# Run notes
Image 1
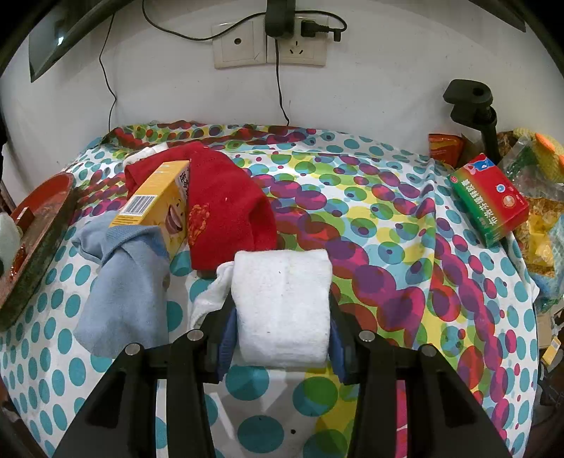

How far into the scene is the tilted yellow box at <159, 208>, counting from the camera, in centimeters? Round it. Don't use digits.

Thirteen centimetres.

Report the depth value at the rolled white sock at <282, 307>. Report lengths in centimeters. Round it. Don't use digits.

Ten centimetres.

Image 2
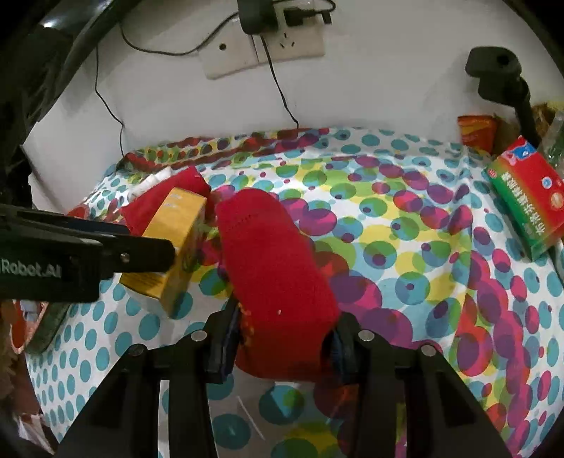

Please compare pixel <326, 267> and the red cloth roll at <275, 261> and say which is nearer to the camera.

The red cloth roll at <275, 261>.

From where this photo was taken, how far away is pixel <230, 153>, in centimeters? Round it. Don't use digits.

Thirty centimetres.

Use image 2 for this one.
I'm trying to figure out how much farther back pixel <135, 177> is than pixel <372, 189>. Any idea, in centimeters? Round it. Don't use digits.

Seventeen centimetres.

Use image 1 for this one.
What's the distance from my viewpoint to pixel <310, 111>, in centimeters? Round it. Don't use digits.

Twenty-nine centimetres.

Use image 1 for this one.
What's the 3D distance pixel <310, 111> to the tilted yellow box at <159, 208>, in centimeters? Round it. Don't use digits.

Twenty-seven centimetres.

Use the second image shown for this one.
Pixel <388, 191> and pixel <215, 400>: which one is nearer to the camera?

Pixel <215, 400>.

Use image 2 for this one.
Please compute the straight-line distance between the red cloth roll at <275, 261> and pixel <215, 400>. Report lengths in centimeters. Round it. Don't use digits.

Nine centimetres.

